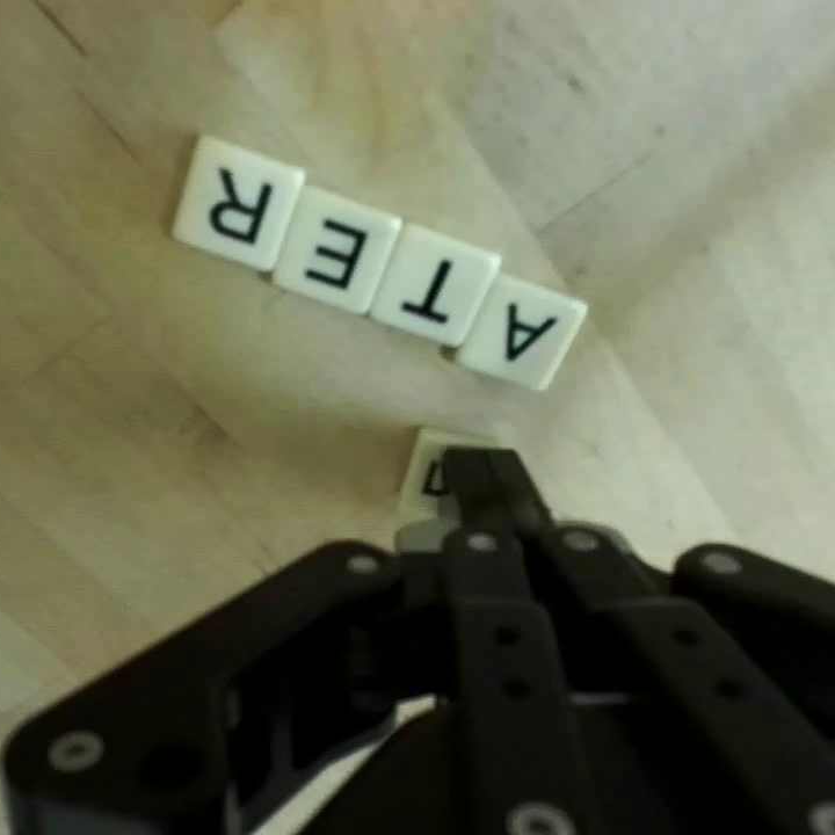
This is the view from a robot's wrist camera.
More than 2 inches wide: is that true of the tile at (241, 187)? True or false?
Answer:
false
